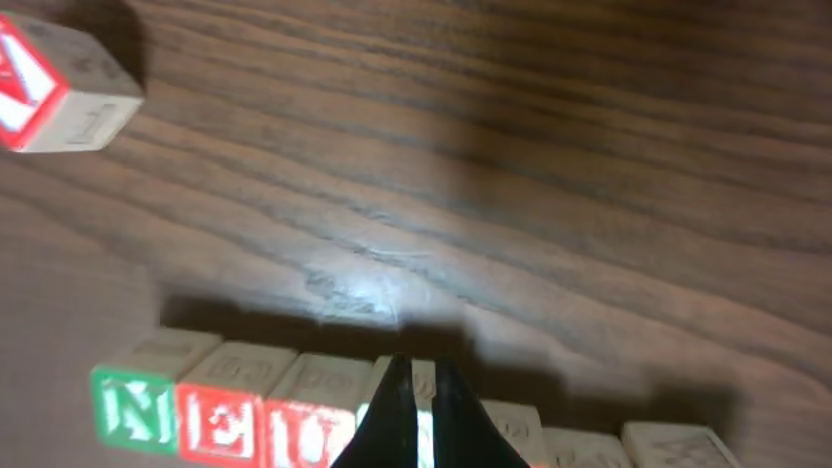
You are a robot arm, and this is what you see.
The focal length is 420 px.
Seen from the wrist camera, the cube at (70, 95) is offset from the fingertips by 9.9 centimetres to the left.
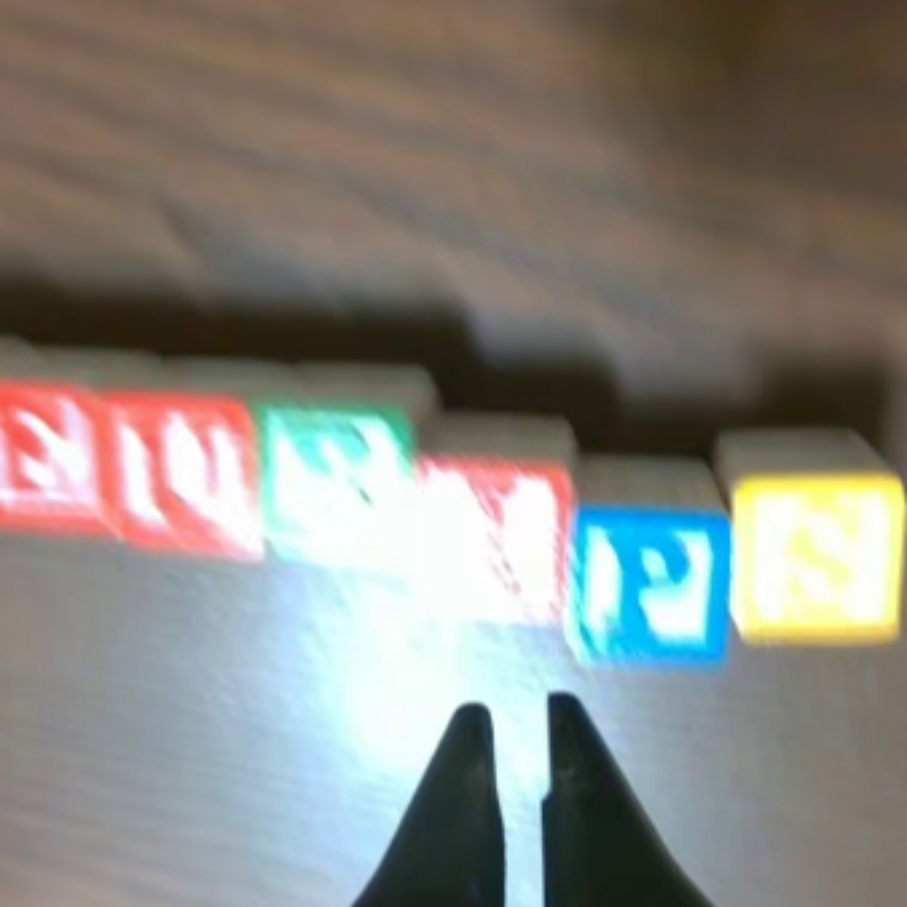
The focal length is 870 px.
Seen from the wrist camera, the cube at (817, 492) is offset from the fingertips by 5.7 centimetres to the right.
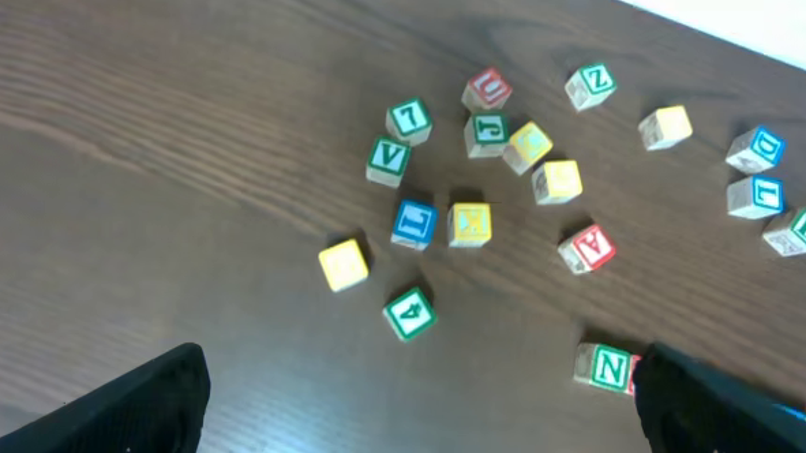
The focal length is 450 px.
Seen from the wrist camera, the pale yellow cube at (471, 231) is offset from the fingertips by 4.3 centimetres to the right.
